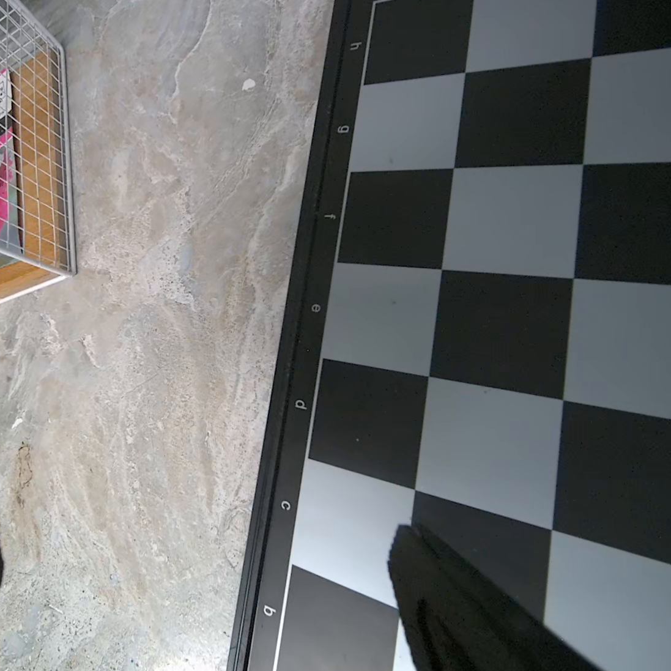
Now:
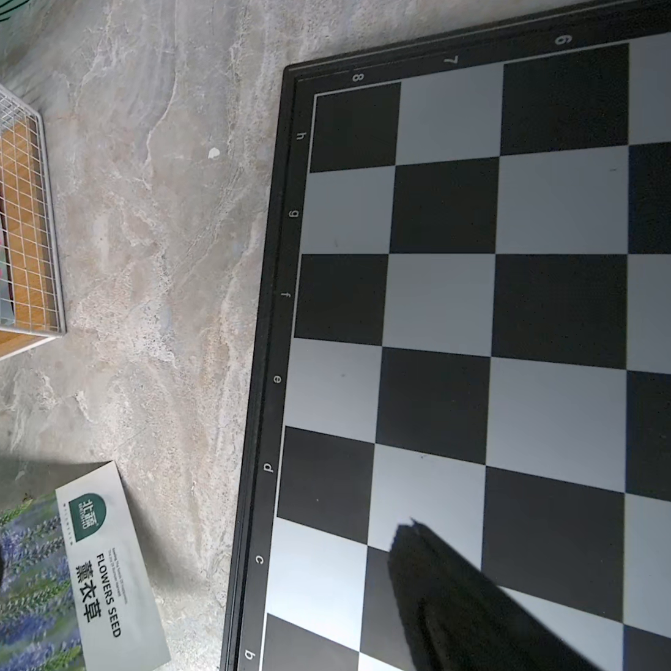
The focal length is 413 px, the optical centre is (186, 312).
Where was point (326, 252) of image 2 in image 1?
[379, 170]
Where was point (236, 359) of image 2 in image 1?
[262, 301]
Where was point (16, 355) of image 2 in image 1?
[21, 296]
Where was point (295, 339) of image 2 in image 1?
[338, 264]
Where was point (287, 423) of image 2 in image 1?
[325, 356]
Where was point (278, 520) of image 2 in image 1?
[310, 462]
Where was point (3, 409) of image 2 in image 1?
[4, 354]
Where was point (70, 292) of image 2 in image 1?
[82, 231]
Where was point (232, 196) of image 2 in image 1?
[267, 129]
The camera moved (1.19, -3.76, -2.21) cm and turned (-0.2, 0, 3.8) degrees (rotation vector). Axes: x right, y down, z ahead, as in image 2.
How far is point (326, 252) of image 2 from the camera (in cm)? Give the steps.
Match in image 1: (379, 170)
Lens distortion: small, but non-square pixels can throw off triangulation
Estimated depth ~ 20.5 cm
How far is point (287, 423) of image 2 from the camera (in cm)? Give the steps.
Match in image 1: (325, 356)
Lens distortion: small, but non-square pixels can throw off triangulation
Estimated depth ~ 20.2 cm
